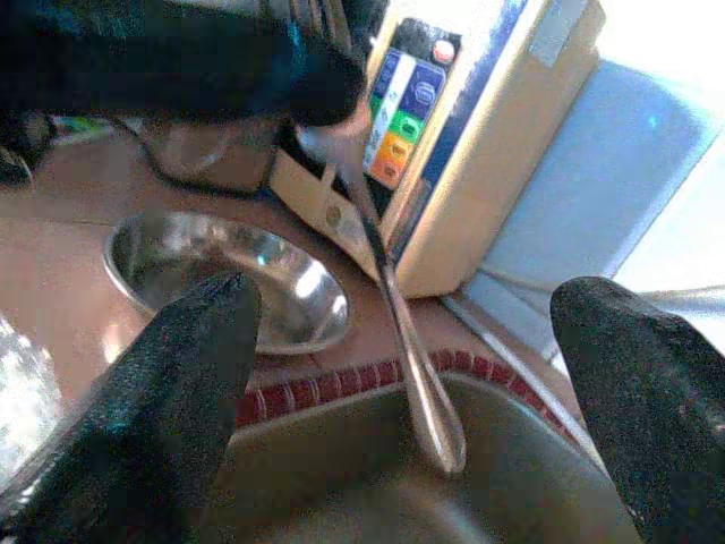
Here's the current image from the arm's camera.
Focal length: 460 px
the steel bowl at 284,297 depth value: 348 mm.
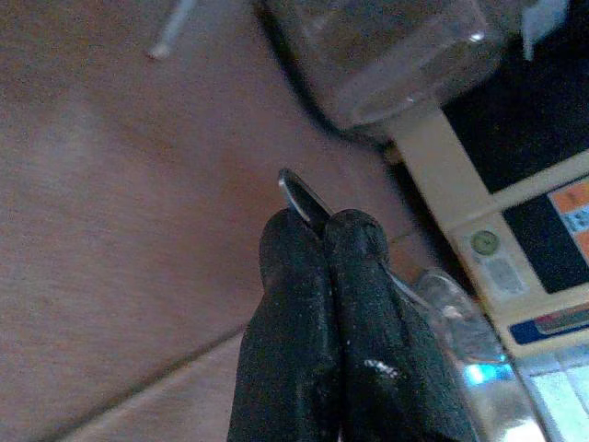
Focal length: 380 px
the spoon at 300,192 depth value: 113 mm.
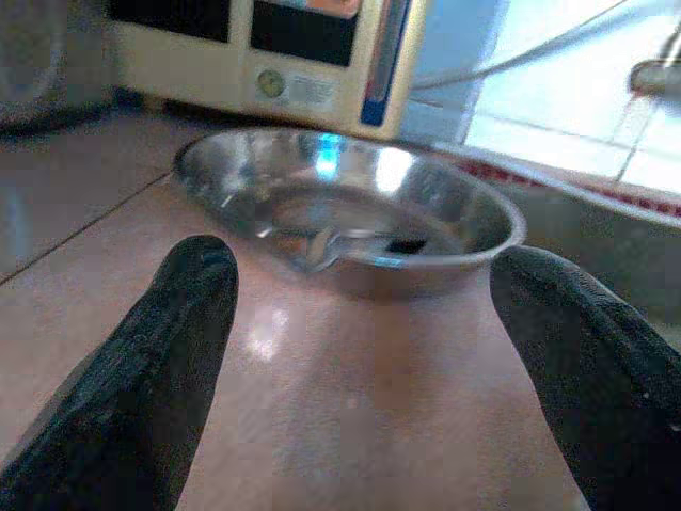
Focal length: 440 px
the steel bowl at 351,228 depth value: 236 mm.
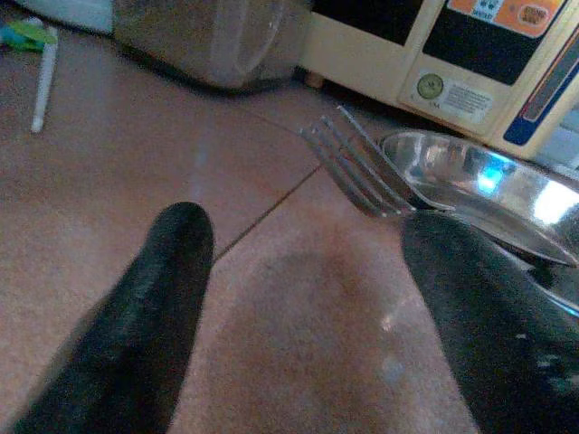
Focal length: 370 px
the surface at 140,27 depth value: 242 mm.
